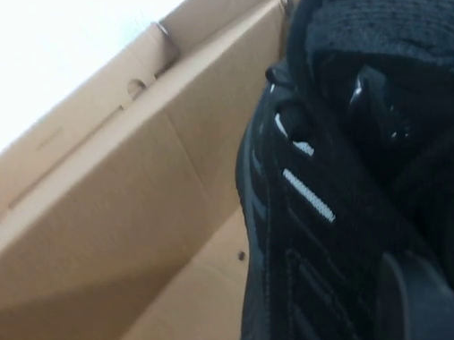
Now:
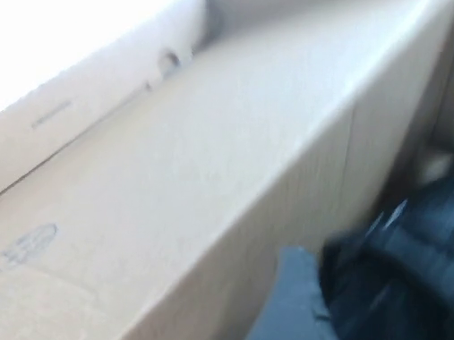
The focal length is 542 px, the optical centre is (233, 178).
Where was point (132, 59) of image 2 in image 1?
[106, 90]
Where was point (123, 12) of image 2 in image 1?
[99, 57]
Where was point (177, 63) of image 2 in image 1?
[144, 87]
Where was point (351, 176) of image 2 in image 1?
[204, 158]
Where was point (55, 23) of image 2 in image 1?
[47, 75]
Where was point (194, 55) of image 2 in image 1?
[157, 78]
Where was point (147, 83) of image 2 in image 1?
[120, 105]
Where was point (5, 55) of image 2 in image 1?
[15, 103]
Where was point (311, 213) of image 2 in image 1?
[162, 186]
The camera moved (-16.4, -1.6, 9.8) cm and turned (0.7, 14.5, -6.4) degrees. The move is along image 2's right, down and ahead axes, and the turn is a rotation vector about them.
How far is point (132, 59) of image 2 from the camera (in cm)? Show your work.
Same point in image 1: (106, 90)
Lens distortion: small
Without the rotation = (106, 90) rotated by (-0.7, -14.5, 6.4) degrees = (-39, 66)
Parallax in x = -39 − 132 = -171 px
Pixels from centre = -39 − 233 = -272 px
Depth = (focal length × move right − pixels from centre × move ahead) / parallax = (542 × (-16.4) − (-272) × 9.8) / (-171) = (-8888.8 − (-2665.6)) / (-171) = -6223.2 / (-171) = 36.4 cm
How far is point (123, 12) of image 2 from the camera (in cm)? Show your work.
Same point in image 1: (99, 57)
Lens distortion: small
Without the rotation = (99, 57) rotated by (-0.7, -14.5, 6.4) degrees = (-43, 29)
Parallax in x = -43 − 123 = -166 px
Pixels from centre = -43 − 233 = -276 px
Depth = (focal length × move right − pixels from centre × move ahead) / parallax = (542 × (-16.4) − (-276) × 9.8) / (-166) = (-8888.8 − (-2704.8)) / (-166) = -6184 / (-166) = 37.3 cm
